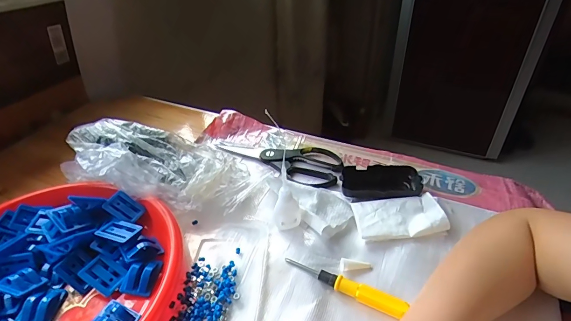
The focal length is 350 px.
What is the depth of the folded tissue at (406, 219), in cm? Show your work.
Edge pixels: (356, 225), (445, 212)
Physical size parallel to the image plane ≈ 11.8 cm
Size in pixels = √((445 - 356)² + (225 - 212)²) = 90 px
Depth = focal length × physical size / size in pixels = 350 × 11.8 / 90 = 45.9 cm
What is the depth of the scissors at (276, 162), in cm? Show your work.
Edge pixels: (224, 151), (336, 154)
Physical size parallel to the image plane ≈ 18.5 cm
Size in pixels = √((336 - 224)² + (154 - 151)²) = 112 px
Depth = focal length × physical size / size in pixels = 350 × 18.5 / 112 = 57.8 cm
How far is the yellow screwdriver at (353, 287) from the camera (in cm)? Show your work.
Edge pixels: (285, 258), (405, 311)
Physical size parallel to the image plane ≈ 14.6 cm
Size in pixels = √((405 - 285)² + (311 - 258)²) = 131 px
Depth = focal length × physical size / size in pixels = 350 × 14.6 / 131 = 39.0 cm
